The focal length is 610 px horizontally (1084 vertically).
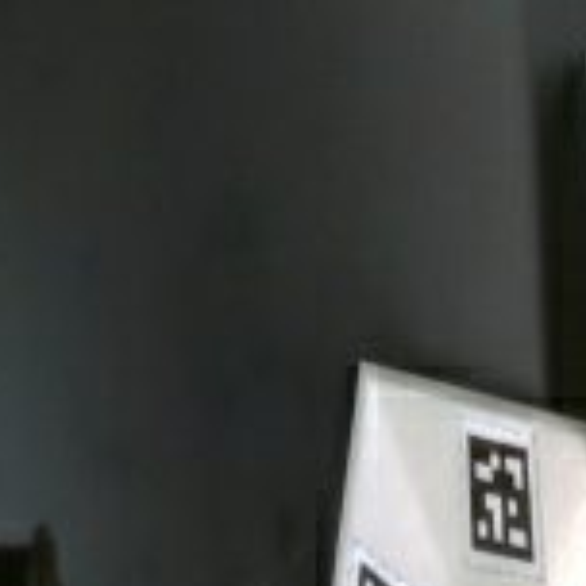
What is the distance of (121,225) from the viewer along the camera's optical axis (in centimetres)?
18.1

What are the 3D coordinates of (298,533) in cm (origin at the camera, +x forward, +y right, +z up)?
(20.2, 0.2, -4.5)

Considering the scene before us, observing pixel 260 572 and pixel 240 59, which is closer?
pixel 240 59

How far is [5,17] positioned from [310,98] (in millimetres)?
87

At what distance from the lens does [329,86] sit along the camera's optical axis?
0.18 m

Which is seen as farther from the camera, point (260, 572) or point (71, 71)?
point (260, 572)

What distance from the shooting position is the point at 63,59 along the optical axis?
17.3 cm

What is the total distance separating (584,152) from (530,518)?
6.7 cm

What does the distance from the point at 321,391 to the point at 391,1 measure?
7.1 centimetres

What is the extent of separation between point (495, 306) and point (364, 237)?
4.6 cm

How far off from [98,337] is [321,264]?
7.0cm

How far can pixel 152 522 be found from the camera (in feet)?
0.64

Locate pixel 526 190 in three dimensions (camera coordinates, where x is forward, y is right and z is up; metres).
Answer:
(0.193, 0.074, 0.018)

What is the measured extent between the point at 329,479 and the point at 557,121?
0.316 ft

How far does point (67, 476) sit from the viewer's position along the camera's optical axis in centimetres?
19.1

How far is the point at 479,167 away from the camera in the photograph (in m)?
0.19

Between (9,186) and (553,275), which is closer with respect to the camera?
(9,186)

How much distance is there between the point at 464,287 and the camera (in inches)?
7.70

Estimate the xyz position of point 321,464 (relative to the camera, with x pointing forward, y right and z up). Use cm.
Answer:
(19.9, 0.9, -3.1)

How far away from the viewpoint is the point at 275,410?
0.20 meters

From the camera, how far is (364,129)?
0.607ft
